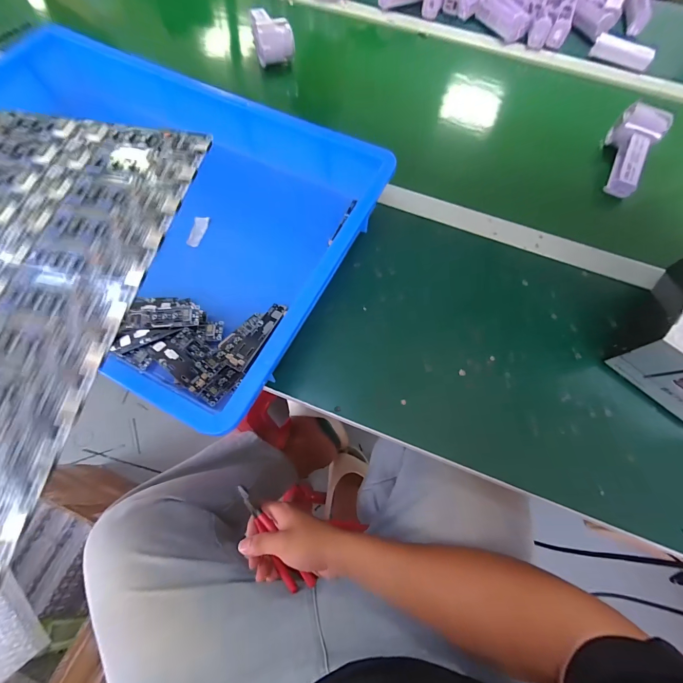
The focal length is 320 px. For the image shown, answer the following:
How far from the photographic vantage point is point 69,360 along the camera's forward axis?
0.156 meters

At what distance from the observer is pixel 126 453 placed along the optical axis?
1031 millimetres

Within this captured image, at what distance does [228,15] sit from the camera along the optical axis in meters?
0.948

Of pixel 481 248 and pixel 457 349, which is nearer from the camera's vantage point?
pixel 457 349

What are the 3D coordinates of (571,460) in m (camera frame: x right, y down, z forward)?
(0.239, 0.124, 0.336)

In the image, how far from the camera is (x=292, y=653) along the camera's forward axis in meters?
0.383

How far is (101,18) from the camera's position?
1.050 metres

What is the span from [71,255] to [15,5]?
155.6cm

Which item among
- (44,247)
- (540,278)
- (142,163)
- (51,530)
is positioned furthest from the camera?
(51,530)

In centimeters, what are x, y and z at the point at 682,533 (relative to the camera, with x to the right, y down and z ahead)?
(33.2, 18.7, 31.5)

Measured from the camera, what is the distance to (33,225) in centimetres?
18.4

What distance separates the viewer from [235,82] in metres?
1.082

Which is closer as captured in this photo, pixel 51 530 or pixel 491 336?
pixel 491 336

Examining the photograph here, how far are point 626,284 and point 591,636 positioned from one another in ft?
1.266

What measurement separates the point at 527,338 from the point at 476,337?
0.064m

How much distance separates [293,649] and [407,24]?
1.038m

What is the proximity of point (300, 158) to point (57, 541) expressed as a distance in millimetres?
1019

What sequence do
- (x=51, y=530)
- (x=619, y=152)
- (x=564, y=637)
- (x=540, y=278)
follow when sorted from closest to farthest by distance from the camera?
(x=564, y=637)
(x=540, y=278)
(x=619, y=152)
(x=51, y=530)

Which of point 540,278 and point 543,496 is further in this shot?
point 540,278

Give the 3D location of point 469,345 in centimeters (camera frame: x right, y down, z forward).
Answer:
(14.8, 0.5, 37.4)

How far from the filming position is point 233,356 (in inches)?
13.63

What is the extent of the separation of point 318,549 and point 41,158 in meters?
0.439

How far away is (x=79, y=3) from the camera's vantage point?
1016 millimetres
